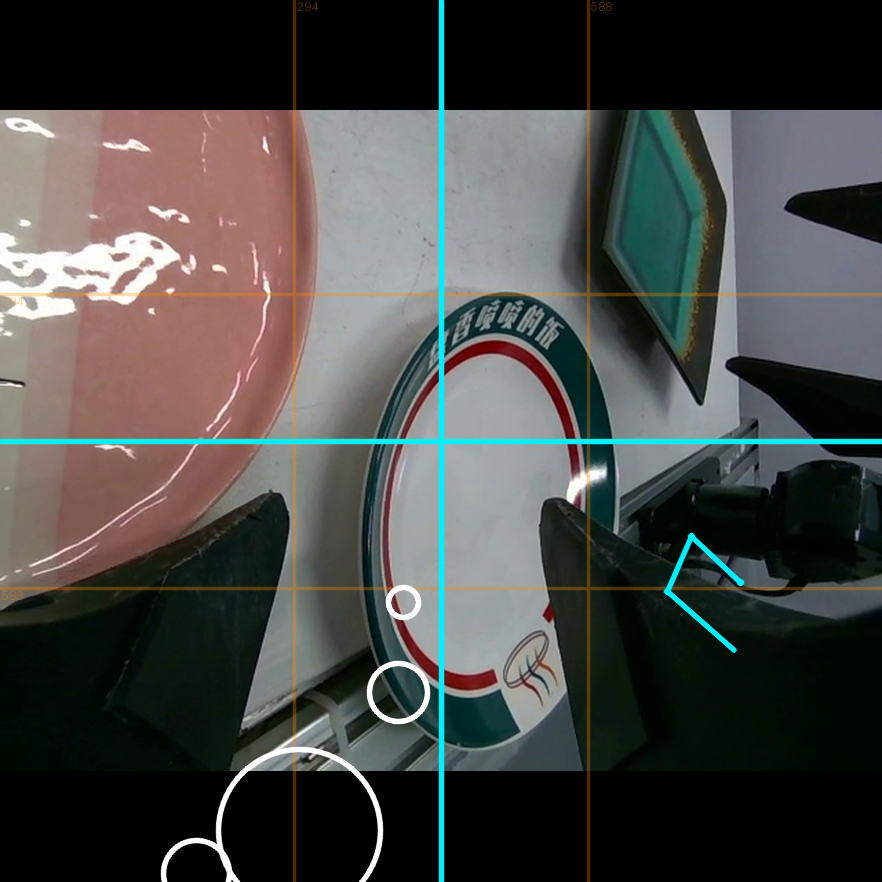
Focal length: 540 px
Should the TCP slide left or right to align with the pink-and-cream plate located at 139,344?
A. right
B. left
B

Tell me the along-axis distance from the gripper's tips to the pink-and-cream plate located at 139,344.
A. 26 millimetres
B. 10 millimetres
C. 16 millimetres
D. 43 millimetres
A

